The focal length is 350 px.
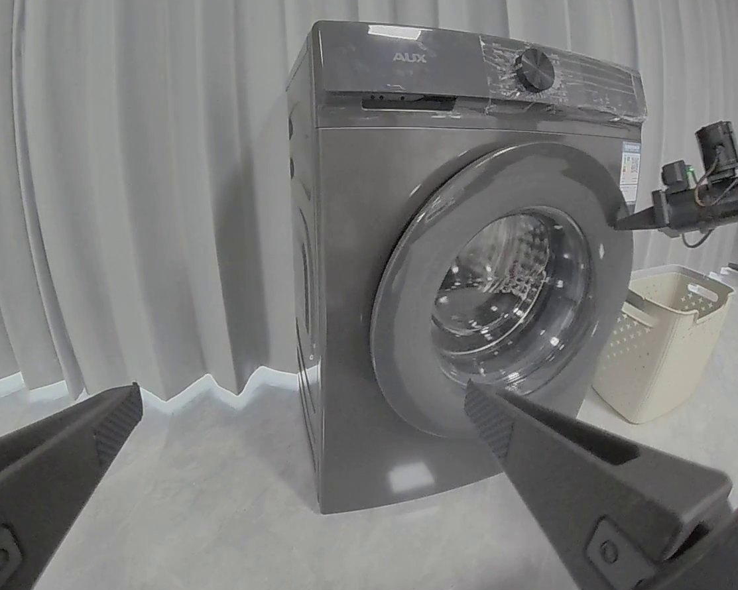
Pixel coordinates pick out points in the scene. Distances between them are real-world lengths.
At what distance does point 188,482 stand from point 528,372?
732 millimetres

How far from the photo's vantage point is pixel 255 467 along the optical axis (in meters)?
0.753

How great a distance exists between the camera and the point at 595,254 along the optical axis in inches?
22.62

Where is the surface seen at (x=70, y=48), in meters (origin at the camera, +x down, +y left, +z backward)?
(-0.529, 0.657, -0.446)

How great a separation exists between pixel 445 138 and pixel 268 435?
0.793 metres

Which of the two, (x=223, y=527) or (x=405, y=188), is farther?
(x=223, y=527)

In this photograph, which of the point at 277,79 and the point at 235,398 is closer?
the point at 277,79

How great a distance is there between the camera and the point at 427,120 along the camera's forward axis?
0.375 metres

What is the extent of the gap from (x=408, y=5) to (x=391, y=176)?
667mm

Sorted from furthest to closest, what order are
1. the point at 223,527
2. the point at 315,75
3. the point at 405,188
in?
1. the point at 223,527
2. the point at 405,188
3. the point at 315,75

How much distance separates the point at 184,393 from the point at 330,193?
0.839m

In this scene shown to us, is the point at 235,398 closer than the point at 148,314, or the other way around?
the point at 148,314

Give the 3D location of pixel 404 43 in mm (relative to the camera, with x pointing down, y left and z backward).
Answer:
(-281, -53, -329)

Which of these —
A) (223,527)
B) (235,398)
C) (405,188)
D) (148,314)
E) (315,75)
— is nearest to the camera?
(315,75)

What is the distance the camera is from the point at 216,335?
856 millimetres

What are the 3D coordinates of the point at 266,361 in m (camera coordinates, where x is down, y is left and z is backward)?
(0.204, 0.293, -0.997)

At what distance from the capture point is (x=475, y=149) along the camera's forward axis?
0.411 m

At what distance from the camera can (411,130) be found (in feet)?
1.228

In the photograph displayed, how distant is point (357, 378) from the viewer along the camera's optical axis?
19.88 inches

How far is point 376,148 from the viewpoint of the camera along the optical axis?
0.372 meters

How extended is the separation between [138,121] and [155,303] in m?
0.441

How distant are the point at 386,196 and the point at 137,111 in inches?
23.64

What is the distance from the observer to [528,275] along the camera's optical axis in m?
0.642
